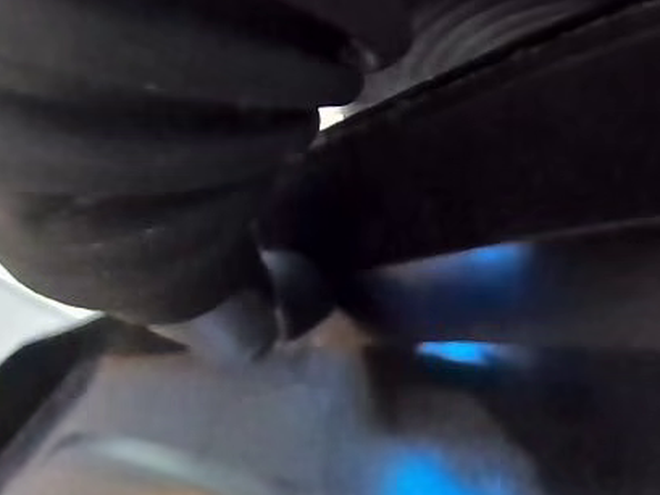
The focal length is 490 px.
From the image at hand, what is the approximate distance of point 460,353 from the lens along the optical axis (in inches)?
5.48

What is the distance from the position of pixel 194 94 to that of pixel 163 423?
11.3 cm

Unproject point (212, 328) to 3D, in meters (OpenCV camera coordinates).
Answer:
(-0.022, 0.016, 0.095)

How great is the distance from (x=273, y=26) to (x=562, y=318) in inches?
4.17

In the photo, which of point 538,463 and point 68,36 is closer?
point 68,36

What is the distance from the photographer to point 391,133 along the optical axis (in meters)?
0.07

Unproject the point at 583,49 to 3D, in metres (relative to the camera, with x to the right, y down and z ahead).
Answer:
(0.029, -0.023, 0.056)

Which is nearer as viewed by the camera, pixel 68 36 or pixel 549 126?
pixel 68 36

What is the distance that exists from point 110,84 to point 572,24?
0.169 feet

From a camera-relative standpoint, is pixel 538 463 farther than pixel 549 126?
Yes

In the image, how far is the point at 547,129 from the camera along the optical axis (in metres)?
0.08

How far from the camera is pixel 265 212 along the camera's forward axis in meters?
0.11

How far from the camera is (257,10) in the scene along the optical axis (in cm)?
7.0

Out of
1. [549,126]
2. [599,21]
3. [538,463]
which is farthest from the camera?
[538,463]

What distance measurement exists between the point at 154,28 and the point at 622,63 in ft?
0.19

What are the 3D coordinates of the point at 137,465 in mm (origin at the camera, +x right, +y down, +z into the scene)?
(-65, 74, 168)

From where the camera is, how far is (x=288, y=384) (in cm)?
12.7

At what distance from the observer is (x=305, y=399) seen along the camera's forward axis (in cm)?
12.4

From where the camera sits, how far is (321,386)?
0.12 meters

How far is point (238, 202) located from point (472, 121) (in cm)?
3.3

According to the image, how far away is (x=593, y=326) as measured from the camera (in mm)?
126

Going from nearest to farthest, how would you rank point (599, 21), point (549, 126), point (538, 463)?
point (599, 21) < point (549, 126) < point (538, 463)

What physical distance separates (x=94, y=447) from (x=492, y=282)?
0.516 ft
